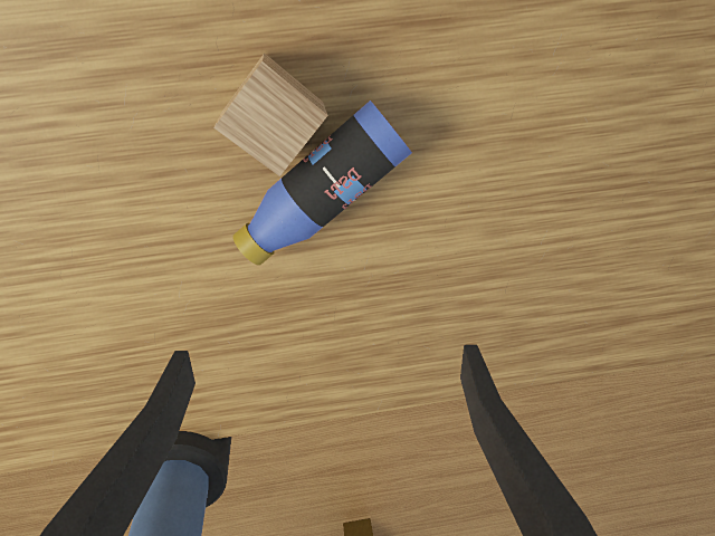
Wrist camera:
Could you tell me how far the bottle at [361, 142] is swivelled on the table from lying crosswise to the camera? 40°
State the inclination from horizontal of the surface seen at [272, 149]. 0°
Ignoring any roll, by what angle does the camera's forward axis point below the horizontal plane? 62°
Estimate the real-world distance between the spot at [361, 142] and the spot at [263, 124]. 6 cm
